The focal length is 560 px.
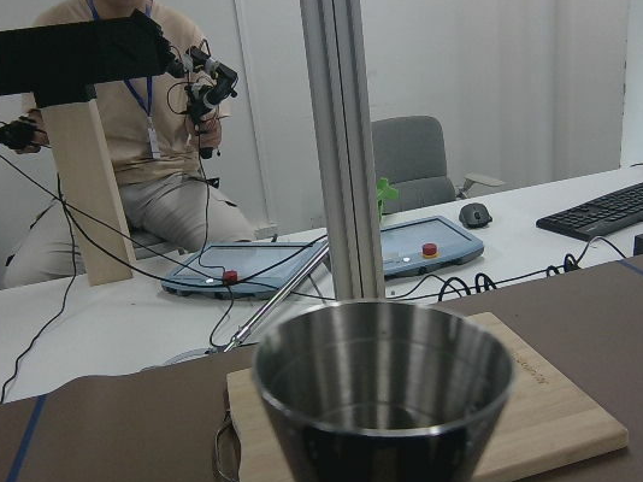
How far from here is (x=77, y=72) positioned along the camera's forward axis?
43.93 inches

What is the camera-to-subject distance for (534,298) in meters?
0.746

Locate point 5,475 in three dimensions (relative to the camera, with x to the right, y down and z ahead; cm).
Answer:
(-30.5, 22.6, 54.5)

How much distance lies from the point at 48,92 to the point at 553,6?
2161 millimetres

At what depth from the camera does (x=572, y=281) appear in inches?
30.55

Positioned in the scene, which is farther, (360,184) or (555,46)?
(555,46)

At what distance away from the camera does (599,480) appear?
45.2 cm

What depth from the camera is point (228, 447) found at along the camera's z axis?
53.9cm

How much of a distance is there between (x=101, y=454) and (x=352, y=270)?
33.5cm

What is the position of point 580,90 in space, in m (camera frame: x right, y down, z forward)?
(1.122, -0.648, 2.393)

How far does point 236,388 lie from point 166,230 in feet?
3.430

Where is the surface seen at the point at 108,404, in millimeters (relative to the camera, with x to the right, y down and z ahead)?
(-238, 183, 635)

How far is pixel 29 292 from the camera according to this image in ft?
4.155

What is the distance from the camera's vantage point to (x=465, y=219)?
1.334m

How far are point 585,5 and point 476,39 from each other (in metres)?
0.569

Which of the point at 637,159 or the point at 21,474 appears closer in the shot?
the point at 21,474

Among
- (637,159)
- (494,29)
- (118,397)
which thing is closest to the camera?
(118,397)

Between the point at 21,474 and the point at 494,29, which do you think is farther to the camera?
the point at 494,29

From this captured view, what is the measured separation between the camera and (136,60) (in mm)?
1134

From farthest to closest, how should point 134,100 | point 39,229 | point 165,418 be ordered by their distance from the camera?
point 134,100 > point 39,229 > point 165,418

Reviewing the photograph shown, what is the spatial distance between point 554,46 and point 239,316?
2116 mm

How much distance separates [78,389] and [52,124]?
2.228 ft

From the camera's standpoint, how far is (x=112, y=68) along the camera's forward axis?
1129 mm
